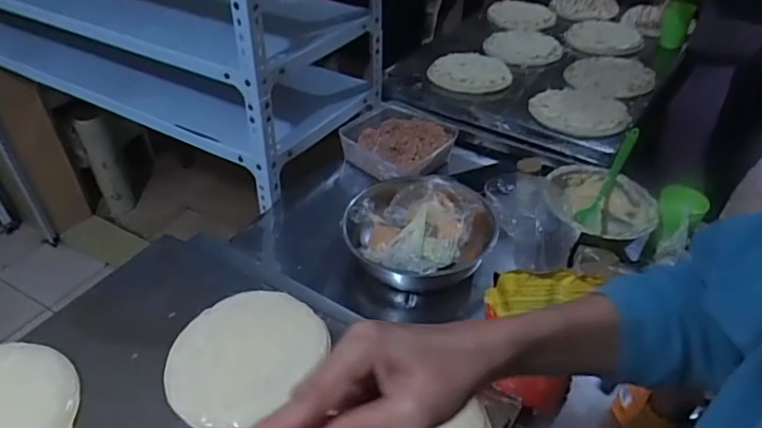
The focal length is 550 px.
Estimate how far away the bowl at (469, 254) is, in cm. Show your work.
Edge pixels: (341, 230), (499, 231)
True size ≈ 27.1 cm
Size in pixels = √((499 − 341)² + (231 − 230)²) = 158 px
Distance from the camera = focal length × true size ÷ size in pixels = 550 × 27.1 ÷ 158 = 94.3 cm
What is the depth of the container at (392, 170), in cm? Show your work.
Edge pixels: (338, 132), (458, 132)
True size ≈ 26.0 cm
Size in pixels = 458 − 338 = 120 px
Distance from the camera = focal length × true size ÷ size in pixels = 550 × 26.0 ÷ 120 = 119.2 cm
